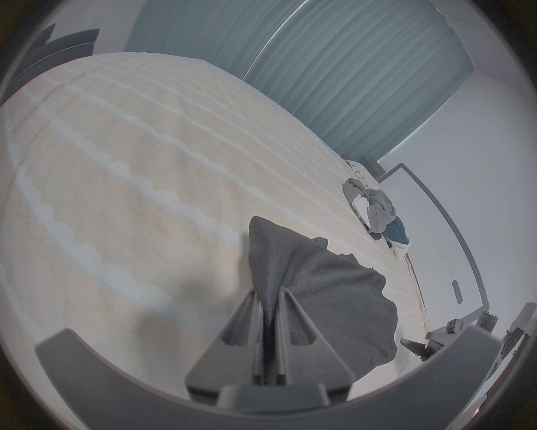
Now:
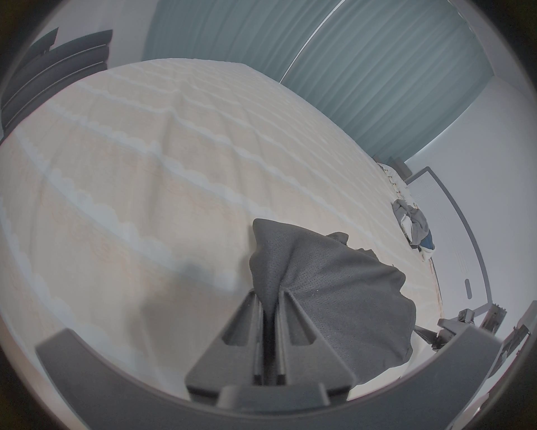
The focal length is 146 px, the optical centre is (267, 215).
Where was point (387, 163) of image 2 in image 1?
[357, 161]
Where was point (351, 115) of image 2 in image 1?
[316, 111]
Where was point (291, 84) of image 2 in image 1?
[254, 81]
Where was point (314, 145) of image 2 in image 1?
[200, 97]
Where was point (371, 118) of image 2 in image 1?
[338, 115]
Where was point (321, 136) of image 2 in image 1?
[235, 100]
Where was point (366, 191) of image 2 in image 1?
[278, 148]
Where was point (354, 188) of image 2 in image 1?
[243, 134]
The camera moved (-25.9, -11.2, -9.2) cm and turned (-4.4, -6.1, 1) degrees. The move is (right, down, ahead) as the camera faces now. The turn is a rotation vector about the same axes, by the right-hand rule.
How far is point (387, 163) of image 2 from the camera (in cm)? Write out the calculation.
Same point in image 1: (357, 161)
Lens distortion: too large to triangulate
Depth by eye ≈ 149.8 cm
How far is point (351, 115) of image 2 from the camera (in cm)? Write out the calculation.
Same point in image 1: (316, 111)
Lens distortion: too large to triangulate
Depth by eye ≈ 116.5 cm
